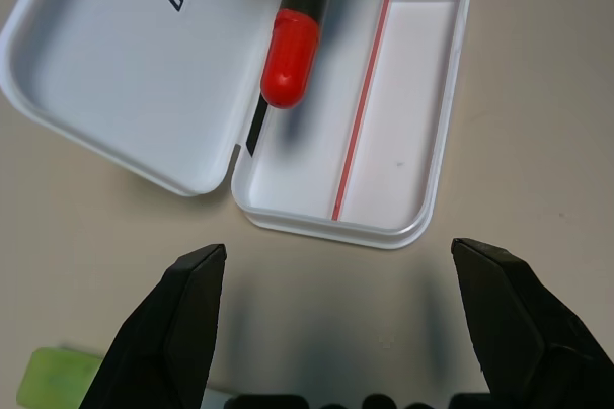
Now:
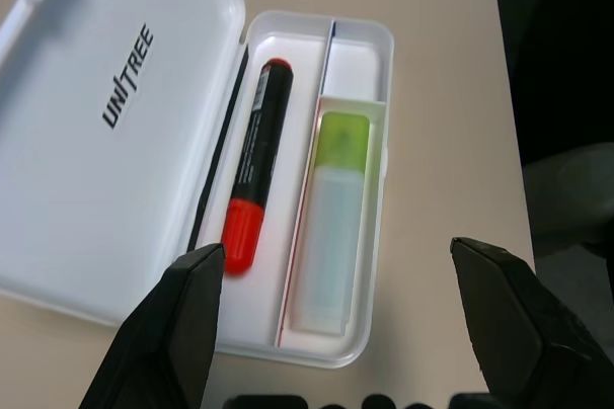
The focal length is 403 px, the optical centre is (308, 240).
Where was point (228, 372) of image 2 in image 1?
[287, 248]
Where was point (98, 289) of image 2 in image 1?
[168, 158]
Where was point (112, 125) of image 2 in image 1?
[178, 8]
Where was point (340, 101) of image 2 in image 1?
out of view
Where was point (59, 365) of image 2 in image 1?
[144, 238]
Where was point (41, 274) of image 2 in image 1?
[116, 136]
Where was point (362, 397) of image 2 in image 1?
[419, 277]
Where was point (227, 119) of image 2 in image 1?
hidden
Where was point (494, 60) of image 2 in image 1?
out of view
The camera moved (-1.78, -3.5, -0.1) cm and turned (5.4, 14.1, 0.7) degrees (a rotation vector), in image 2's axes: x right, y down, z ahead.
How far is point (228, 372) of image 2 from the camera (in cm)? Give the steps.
Match in image 1: (287, 248)
Lens distortion: small
With the camera's turn undone = (287, 248) rotated by (-5.4, -14.1, -0.7) degrees = (184, 288)
Disparity in y = 288 - 372 = -84 px
Pixels from centre = 288 - 240 = 48 px
Depth = (focal length * move down - pixels from centre * move ahead) / disparity = (403 * (-3.5) - 48 * (-0.1)) / (-84) = (-1410.5 - (-4.8)) / (-84) = -1405.7 / (-84) = 16.7 cm
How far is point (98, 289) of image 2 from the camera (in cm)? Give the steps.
Match in image 1: (168, 158)
Lens distortion: small
With the camera's turn undone = (168, 158) rotated by (-5.4, -14.1, -0.7) degrees = (46, 192)
Disparity in y = 192 - 289 = -97 px
Pixels from centre = 192 - 240 = -48 px
Depth = (focal length * move down - pixels from centre * move ahead) / disparity = (403 * (-3.5) - (-48) * (-0.1)) / (-97) = (-1410.5 - 4.8) / (-97) = -1415.3 / (-97) = 14.6 cm
